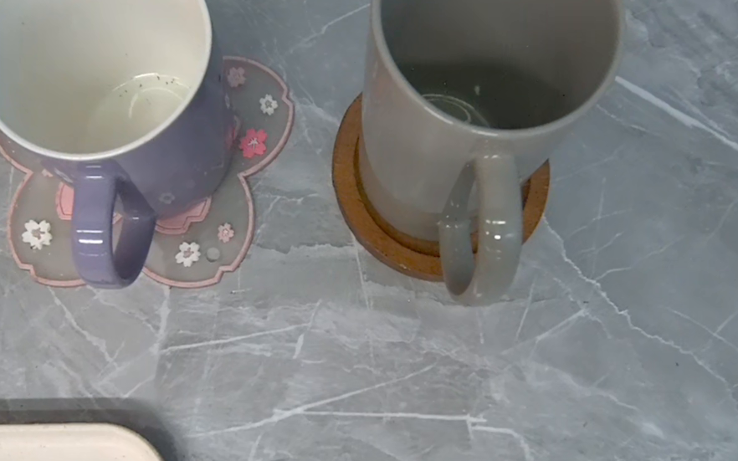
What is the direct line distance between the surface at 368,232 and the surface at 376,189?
My estimate is 27 millimetres.
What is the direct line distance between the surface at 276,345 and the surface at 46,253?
My estimate is 120 millimetres.
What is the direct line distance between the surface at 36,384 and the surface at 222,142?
My estimate is 137 millimetres.
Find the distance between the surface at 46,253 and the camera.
About 270 millimetres from the camera.
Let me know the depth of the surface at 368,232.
It's 278 millimetres away.
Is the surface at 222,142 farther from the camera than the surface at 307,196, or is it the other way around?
The farther one is the surface at 307,196.
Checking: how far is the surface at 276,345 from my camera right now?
Looks like 267 millimetres.
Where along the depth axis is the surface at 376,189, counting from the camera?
Estimated at 259 millimetres.
